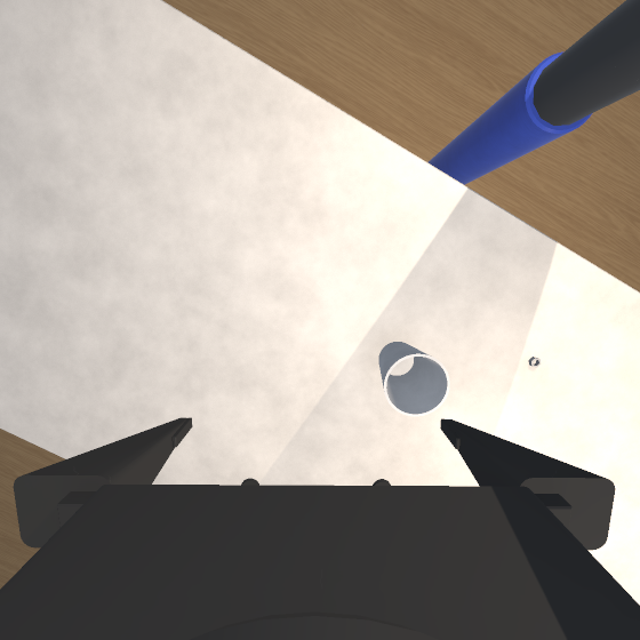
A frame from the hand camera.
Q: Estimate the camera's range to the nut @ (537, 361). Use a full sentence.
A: The nut @ (537, 361) has a depth from the camera of 0.489 m.
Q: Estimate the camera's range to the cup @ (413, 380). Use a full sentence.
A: The cup @ (413, 380) has a depth from the camera of 0.467 m.
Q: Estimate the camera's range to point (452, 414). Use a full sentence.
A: Point (452, 414) has a depth from the camera of 0.507 m.
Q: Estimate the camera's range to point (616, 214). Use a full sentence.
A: Point (616, 214) has a depth from the camera of 1.163 m.
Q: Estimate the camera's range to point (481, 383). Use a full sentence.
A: Point (481, 383) has a depth from the camera of 0.499 m.
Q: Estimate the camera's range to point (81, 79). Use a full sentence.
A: Point (81, 79) has a depth from the camera of 0.427 m.
